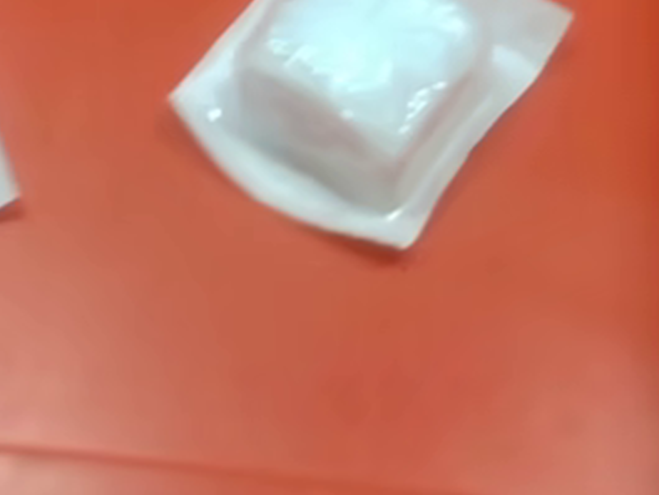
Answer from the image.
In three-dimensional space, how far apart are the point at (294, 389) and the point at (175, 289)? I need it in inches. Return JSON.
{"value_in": 1.5}
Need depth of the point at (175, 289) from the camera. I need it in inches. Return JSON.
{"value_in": 14.1}
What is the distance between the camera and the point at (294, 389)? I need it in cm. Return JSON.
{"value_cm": 34.7}
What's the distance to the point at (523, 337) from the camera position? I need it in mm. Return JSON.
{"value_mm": 355}
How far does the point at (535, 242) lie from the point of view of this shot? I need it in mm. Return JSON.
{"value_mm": 366}
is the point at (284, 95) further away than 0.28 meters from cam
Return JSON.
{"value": true}
